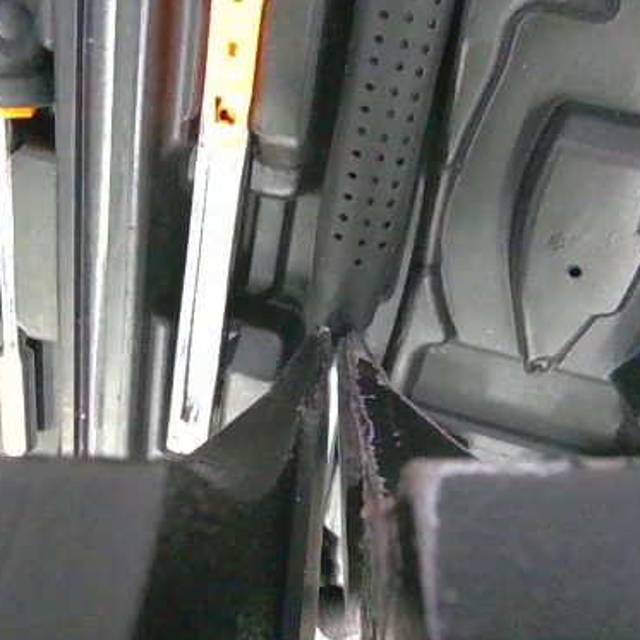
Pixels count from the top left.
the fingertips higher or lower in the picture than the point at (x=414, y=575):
higher
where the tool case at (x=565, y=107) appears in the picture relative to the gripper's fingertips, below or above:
above
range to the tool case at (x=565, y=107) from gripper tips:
71 millimeters
